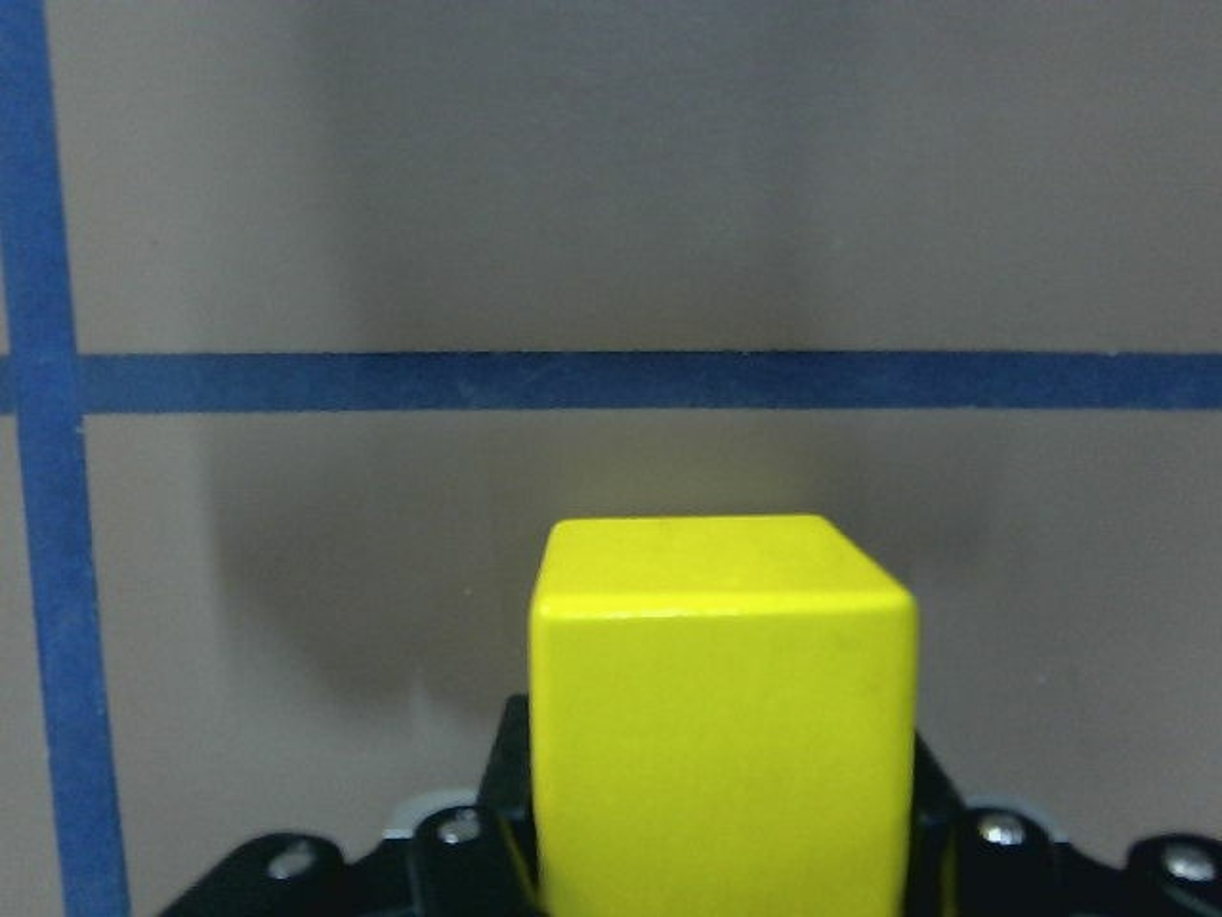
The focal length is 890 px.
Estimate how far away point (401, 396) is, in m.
0.15
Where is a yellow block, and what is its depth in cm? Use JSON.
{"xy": [722, 663], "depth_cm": 10.9}
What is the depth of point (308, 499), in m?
0.15
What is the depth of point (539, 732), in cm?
11.3
